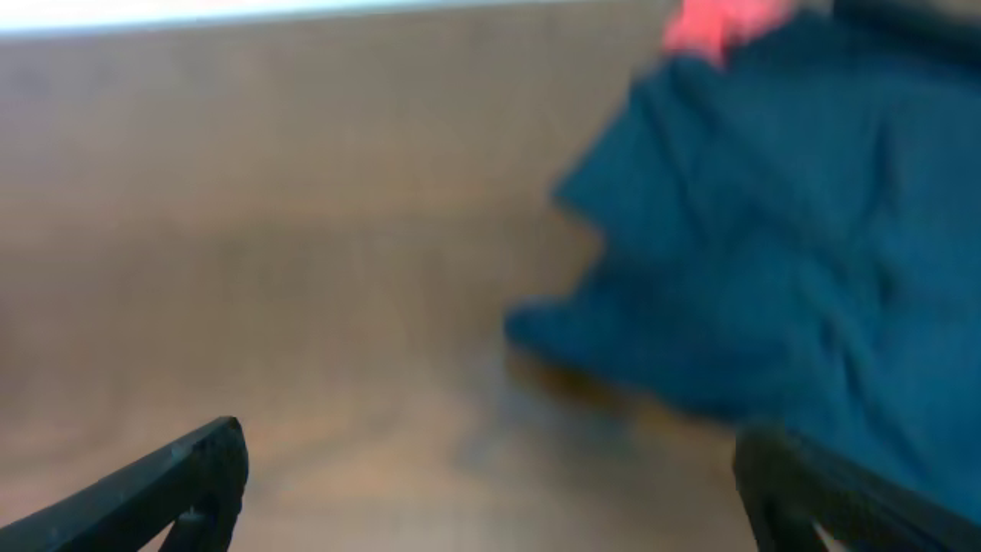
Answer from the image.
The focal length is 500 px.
Query: left or right for the navy garment at pixel (774, 183)
Result: right
Query: Looking down the gripper's axis, how far ahead of the tips is the navy garment at pixel (774, 183)? Round it.
Result: about 12in
